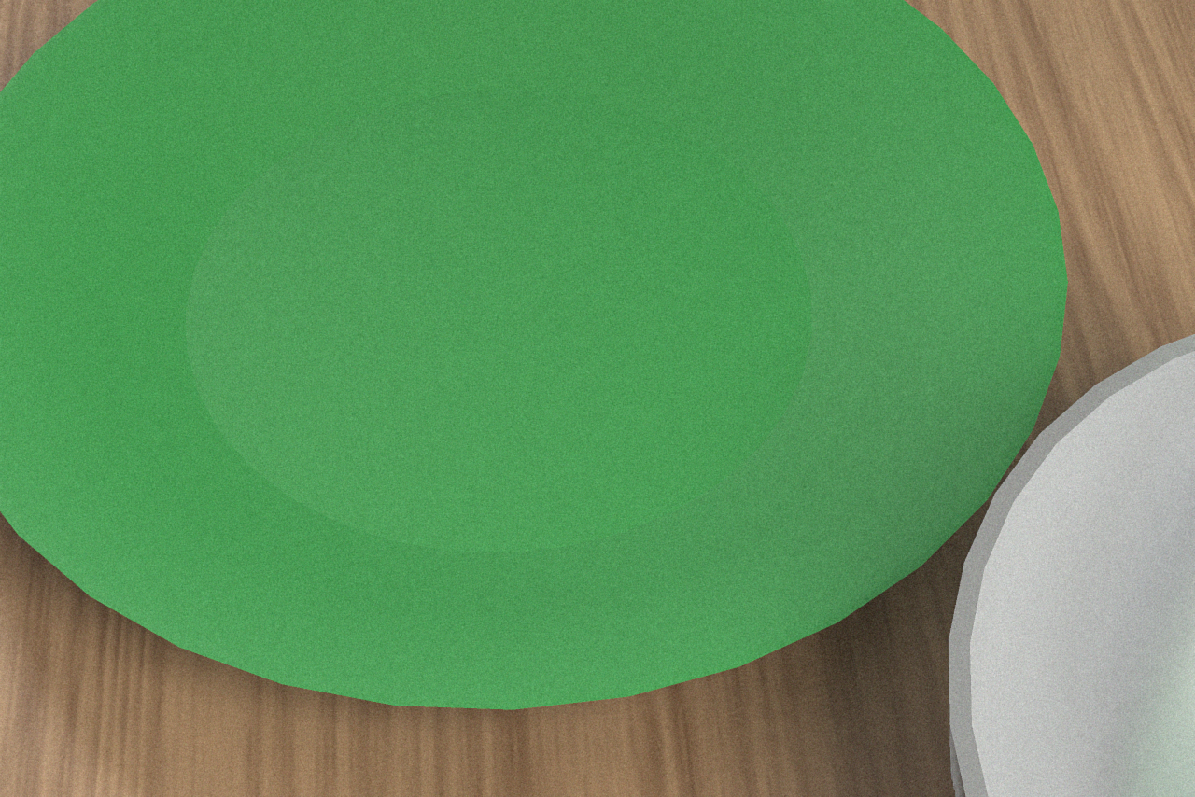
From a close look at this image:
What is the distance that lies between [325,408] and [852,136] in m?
0.122

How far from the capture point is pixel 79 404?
16.10 inches

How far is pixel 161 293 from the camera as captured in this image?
1.433ft

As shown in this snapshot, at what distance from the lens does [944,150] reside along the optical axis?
447 mm

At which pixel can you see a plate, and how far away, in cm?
(511, 328), 43.4 cm

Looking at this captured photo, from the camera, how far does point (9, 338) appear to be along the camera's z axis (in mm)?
413

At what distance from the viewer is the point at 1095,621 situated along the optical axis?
36.6 centimetres

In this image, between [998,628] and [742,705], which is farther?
[742,705]

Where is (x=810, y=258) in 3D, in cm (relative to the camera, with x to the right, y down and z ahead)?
(4.2, -2.8, 44.6)

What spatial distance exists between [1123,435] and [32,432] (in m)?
0.187

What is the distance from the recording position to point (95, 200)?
1.454 ft

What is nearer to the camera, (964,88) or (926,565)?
(926,565)

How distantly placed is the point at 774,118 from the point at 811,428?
81 millimetres

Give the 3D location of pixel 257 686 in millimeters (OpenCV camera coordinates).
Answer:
(-58, 49, 386)

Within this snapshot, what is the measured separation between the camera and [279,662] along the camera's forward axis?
0.361 m

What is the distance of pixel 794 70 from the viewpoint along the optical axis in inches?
18.47

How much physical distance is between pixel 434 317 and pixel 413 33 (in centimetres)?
7.7

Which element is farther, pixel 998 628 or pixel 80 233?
pixel 80 233
